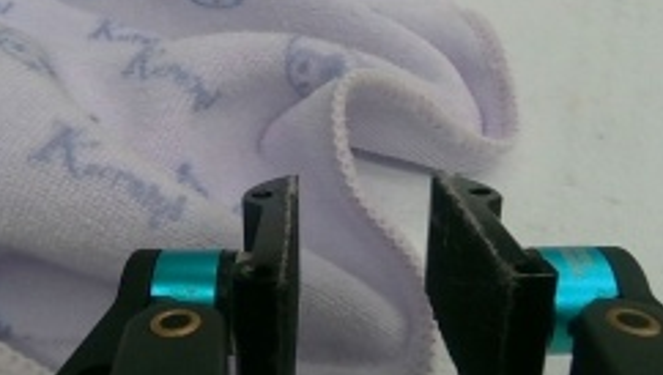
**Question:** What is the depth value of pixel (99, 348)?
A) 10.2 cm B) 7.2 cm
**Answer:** B) 7.2 cm

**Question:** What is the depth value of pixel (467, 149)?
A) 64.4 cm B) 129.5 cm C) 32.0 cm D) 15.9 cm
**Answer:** D) 15.9 cm

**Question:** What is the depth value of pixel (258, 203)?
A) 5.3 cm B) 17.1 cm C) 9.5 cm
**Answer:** C) 9.5 cm

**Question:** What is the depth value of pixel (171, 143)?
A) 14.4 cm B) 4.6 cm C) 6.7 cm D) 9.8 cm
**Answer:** A) 14.4 cm

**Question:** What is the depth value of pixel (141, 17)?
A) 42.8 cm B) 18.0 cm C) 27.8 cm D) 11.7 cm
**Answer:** B) 18.0 cm

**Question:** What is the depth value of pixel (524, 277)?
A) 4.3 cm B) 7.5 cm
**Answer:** B) 7.5 cm

